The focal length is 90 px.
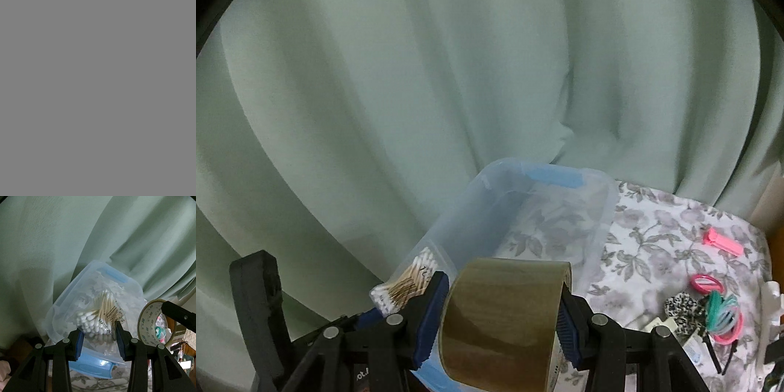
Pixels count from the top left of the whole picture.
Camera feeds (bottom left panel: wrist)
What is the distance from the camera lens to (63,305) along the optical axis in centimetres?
17.4

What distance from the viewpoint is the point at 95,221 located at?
8.31 inches

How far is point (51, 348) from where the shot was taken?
0.212 feet

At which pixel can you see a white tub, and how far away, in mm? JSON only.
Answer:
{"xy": [127, 300], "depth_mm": 513}

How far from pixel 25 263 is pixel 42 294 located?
0.095 meters

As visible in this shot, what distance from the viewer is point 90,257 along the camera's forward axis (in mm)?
427

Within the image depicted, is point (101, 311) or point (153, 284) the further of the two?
point (153, 284)

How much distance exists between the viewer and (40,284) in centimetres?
15.1

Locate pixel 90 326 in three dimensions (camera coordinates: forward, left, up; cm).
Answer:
(9.4, 0.8, -3.4)

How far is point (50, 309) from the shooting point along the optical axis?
13.9 cm

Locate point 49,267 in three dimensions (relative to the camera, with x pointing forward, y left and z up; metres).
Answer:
(0.154, 0.092, 0.052)

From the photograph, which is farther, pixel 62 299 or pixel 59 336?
pixel 62 299

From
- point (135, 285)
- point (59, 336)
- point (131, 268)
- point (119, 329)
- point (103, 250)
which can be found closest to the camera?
point (119, 329)

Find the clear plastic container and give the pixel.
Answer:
(63, 301)

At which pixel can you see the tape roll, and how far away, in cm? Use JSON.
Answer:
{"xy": [149, 323], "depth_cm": 15.8}

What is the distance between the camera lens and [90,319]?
0.098 metres

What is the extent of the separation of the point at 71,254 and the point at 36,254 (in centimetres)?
17.6

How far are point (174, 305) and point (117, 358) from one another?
12.0 cm

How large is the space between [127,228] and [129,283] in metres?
0.258

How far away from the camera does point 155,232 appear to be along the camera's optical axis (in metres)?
0.295
